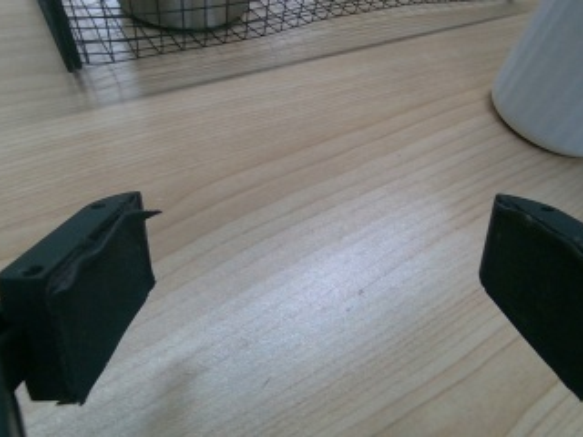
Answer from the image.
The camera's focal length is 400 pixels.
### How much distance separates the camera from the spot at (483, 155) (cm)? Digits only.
21.6

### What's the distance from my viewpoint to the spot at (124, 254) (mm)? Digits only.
87

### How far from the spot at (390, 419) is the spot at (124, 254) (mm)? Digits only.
100

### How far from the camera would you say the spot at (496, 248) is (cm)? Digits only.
9.5

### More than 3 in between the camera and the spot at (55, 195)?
Yes

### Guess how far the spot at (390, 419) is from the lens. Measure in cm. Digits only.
13.0

